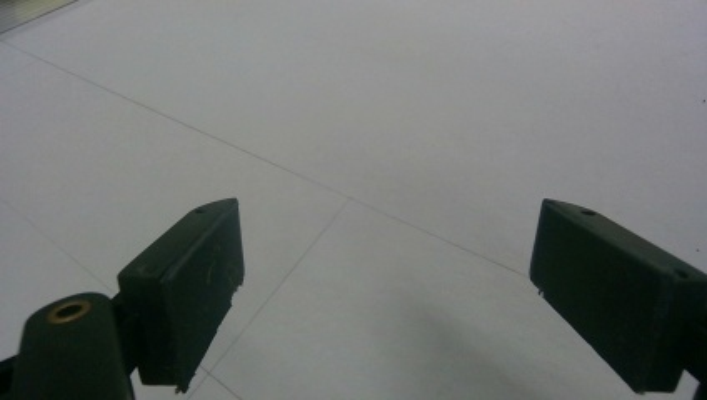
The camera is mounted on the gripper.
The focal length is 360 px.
The actual distance between point (356, 50) and point (564, 70) is close to 5.5 inches.
The actual distance between point (386, 320) and point (616, 167) is close to 5.4 inches.
The actual distance between point (677, 307) and point (320, 249) is close to 4.8 inches.
Of the two, point (564, 70) and point (320, 249), the one nearest the camera is point (320, 249).
